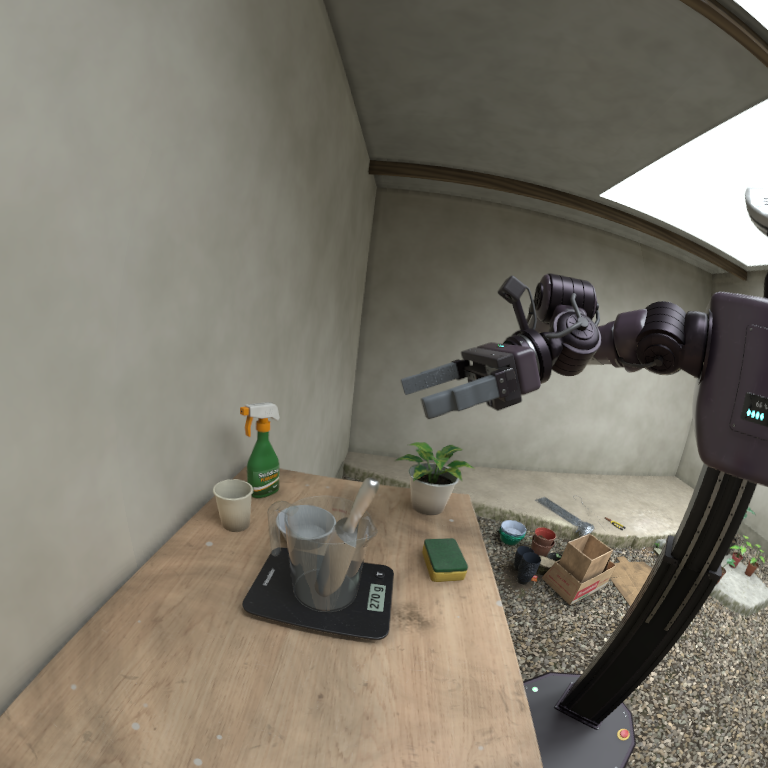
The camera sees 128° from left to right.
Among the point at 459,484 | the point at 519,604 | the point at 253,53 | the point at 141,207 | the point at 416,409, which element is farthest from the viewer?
the point at 416,409

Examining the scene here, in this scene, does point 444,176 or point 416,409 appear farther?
point 416,409

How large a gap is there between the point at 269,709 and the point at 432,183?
2.954 meters

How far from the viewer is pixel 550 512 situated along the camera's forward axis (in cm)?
222.9

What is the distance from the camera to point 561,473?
2954 mm

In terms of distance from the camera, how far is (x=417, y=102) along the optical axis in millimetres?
1304

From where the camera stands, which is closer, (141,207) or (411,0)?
(141,207)

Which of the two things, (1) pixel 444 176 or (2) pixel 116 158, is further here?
(1) pixel 444 176

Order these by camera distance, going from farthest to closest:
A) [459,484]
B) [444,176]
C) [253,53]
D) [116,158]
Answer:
[459,484] > [444,176] > [253,53] > [116,158]

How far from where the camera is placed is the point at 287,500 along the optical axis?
29.45 inches

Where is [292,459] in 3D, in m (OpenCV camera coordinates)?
(-0.374, 0.308, 1.346)

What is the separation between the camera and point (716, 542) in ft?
1.363

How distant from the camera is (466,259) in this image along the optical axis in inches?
105.69

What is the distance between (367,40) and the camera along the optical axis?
85.9 centimetres

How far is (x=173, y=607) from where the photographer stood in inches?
14.58

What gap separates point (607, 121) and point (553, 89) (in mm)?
342

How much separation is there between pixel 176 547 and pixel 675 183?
2723 mm

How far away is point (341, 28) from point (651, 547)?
3.501 meters

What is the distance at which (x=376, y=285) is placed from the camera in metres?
2.781

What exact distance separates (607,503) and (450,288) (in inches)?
89.54

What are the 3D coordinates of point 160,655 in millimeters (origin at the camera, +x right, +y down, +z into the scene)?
(-293, 356, 281)

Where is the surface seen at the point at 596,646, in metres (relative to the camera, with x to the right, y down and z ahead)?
(1.018, 1.258, 1.076)

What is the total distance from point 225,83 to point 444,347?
2553mm
